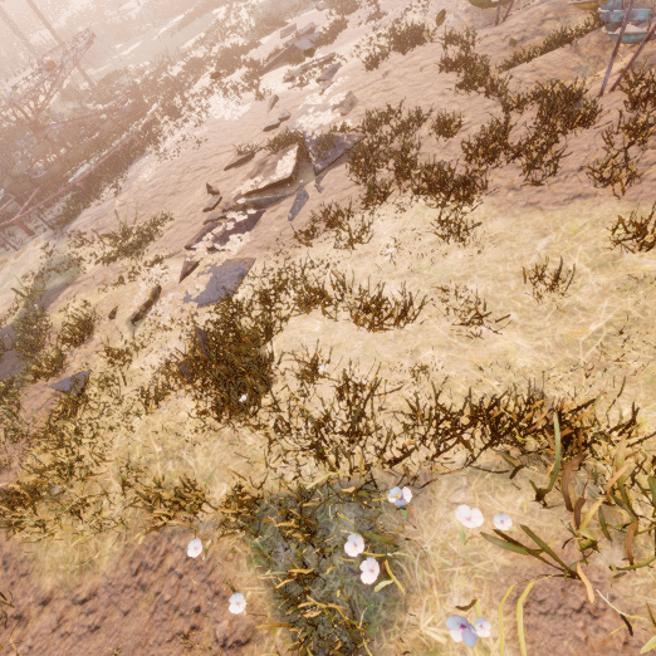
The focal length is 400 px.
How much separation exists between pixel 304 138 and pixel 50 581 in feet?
38.2

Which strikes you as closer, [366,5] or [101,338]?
[101,338]

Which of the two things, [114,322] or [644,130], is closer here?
[644,130]

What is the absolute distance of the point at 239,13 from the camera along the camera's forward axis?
26.7 m

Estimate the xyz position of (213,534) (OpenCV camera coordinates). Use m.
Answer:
(-1.53, 2.75, 5.19)

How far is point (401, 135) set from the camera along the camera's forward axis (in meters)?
10.5

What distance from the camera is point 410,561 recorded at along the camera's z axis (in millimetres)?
4055

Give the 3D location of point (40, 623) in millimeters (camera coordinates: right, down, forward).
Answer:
(-4185, 4311, 5558)

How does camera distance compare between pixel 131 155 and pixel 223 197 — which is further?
pixel 131 155

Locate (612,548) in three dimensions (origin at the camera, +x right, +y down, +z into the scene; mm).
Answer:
(2533, 1972, 3583)

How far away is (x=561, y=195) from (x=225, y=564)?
311 inches

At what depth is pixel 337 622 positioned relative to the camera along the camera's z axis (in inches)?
150

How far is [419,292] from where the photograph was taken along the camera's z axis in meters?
7.09

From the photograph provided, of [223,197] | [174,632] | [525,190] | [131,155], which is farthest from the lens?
[131,155]

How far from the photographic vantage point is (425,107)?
36.6ft

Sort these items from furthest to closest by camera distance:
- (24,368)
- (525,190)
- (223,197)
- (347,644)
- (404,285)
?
(223,197) > (24,368) > (525,190) > (404,285) > (347,644)

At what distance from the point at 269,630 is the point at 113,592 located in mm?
2705

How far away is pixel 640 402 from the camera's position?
15.1 ft

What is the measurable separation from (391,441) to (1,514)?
6.62 meters

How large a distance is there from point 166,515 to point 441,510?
3.72 meters

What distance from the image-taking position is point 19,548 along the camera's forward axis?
21.0ft

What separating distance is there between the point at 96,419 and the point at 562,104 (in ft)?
37.9

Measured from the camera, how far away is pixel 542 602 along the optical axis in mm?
3463
